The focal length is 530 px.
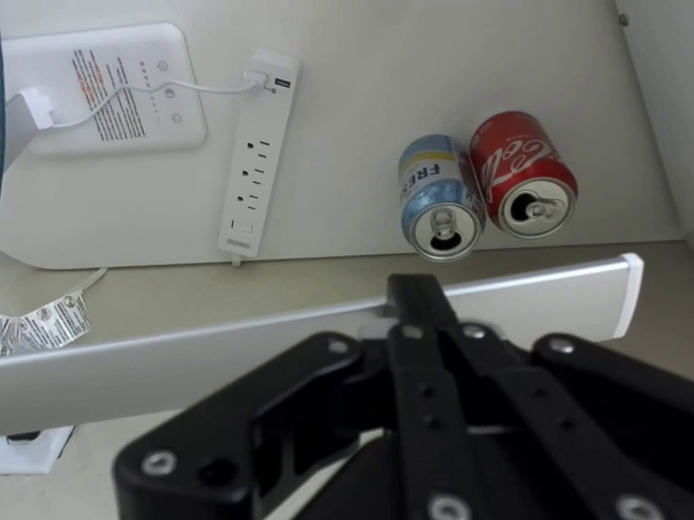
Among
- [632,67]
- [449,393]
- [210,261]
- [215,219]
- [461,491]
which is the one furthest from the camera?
[210,261]

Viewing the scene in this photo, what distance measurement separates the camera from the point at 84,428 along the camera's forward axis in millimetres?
430

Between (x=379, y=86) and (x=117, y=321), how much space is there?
0.357 meters

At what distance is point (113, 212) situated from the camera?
22.38 inches

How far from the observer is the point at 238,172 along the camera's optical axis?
0.499 meters

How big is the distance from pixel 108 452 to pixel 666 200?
1.806 feet

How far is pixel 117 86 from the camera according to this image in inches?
18.60

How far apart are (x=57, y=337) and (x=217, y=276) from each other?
0.598 feet

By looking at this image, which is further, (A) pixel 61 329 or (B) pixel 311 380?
(A) pixel 61 329

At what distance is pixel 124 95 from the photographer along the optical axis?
0.477 m

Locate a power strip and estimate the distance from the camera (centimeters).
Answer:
(259,154), 48.7 centimeters

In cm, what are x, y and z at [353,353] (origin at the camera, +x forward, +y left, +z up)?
(11.8, -0.1, -2.1)

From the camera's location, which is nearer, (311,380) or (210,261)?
(311,380)

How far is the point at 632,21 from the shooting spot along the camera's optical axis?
0.407 meters

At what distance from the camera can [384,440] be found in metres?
0.094

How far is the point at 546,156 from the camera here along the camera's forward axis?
1.333ft

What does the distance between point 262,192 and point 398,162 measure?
0.442 ft

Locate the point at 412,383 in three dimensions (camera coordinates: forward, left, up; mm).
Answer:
(100, -12, -23)
